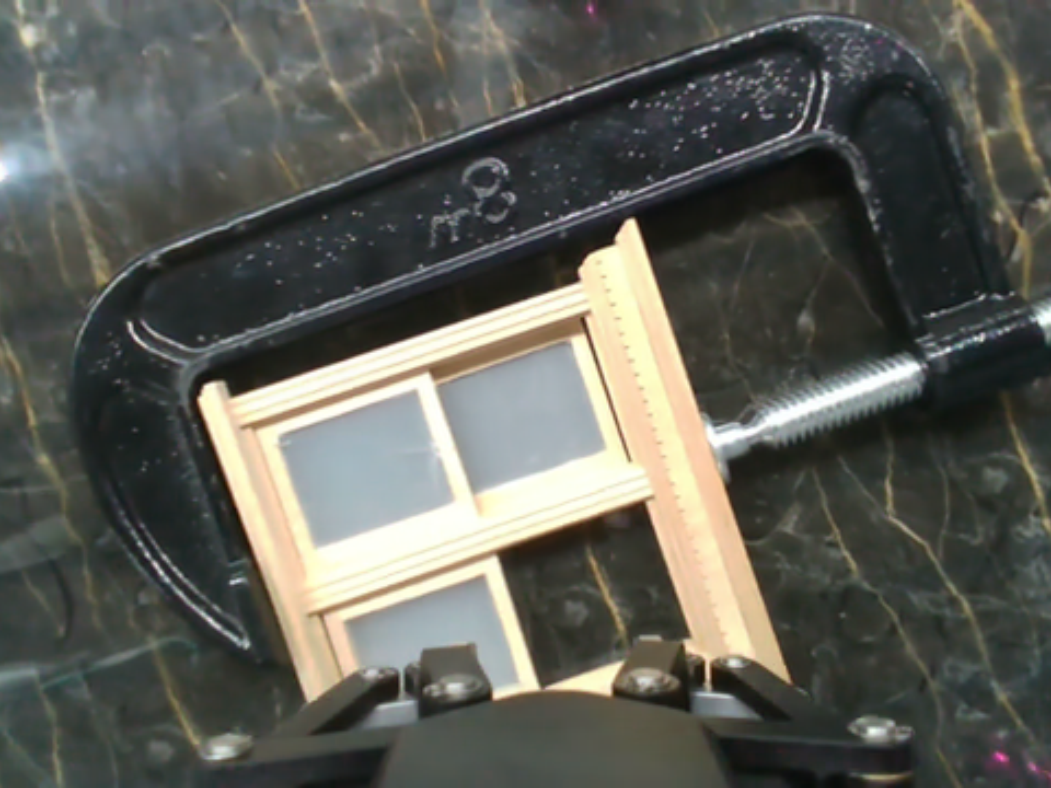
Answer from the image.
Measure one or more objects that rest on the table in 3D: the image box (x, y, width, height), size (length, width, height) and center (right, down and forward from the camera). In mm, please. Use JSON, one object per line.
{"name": "wooden window frame", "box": [197, 221, 589, 477], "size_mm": [144, 138, 23], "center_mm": [-11, 38, 319]}
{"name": "black metal C-clamp", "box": [72, 15, 970, 644], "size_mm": [291, 129, 26], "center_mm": [1, -22, 314]}

